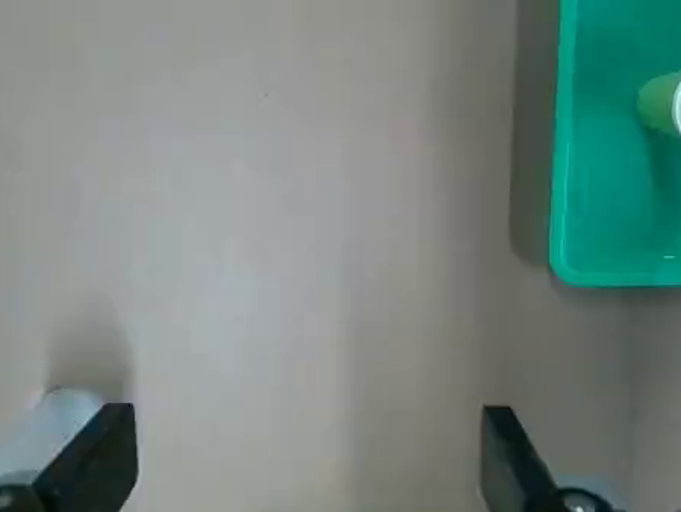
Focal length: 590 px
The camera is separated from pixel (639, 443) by 650 mm.
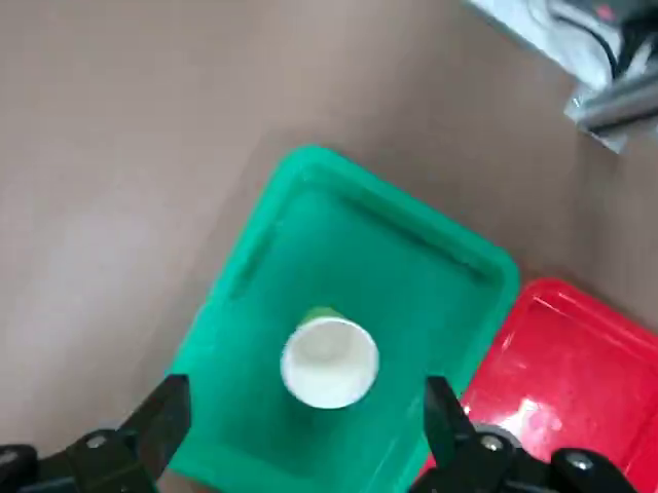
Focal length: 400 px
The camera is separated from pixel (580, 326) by 432 mm.
